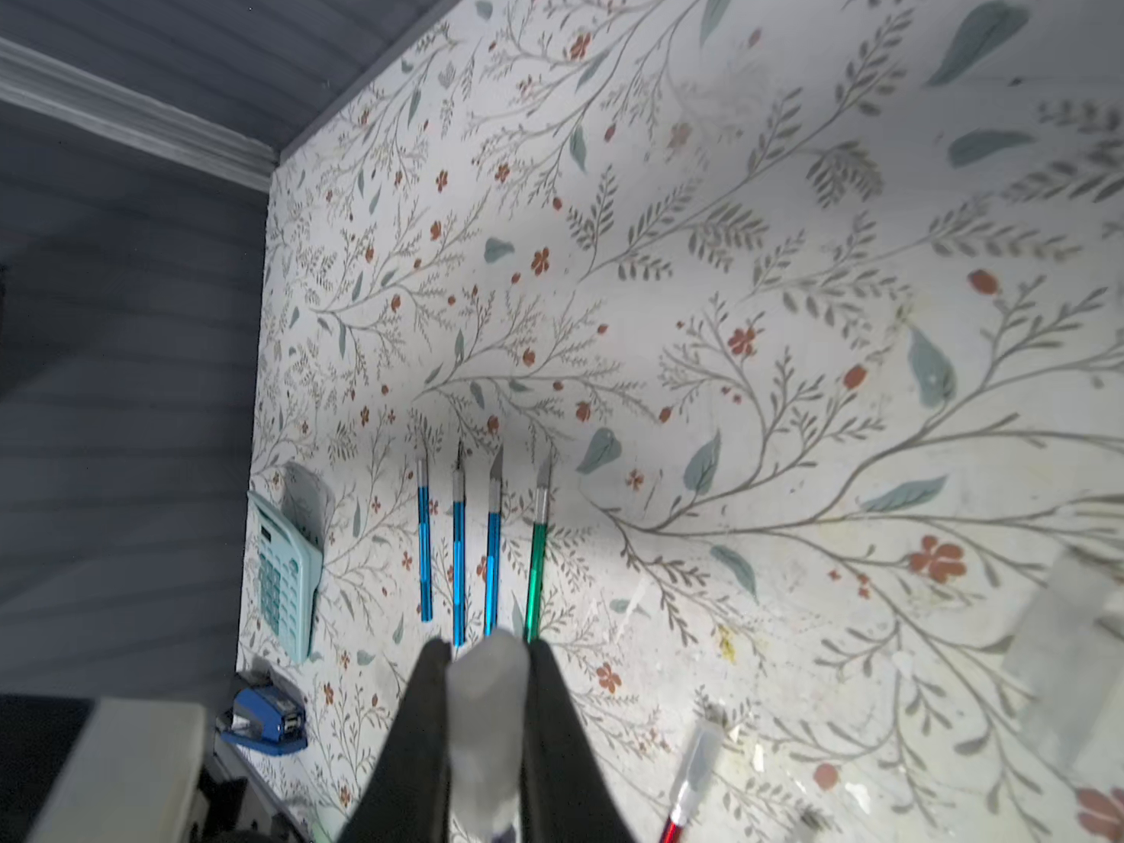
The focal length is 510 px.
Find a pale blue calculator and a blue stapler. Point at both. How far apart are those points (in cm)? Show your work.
Pale blue calculator: at (282, 562), depth ≈ 53.6 cm
Blue stapler: at (268, 716), depth ≈ 52.1 cm
Difference in the image plane ≈ 14.1 cm
Depth difference = 53.6 − 52.1 = 1.5 cm
Straight-line distance = √(difference in the image plane² + depth difference²) = √(14.1² + 1.5²) = 14.2 cm
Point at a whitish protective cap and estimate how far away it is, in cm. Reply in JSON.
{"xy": [484, 705], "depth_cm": 8.0}
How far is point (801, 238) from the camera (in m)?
0.232
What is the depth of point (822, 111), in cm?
23.1
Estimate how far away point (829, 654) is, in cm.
21.0
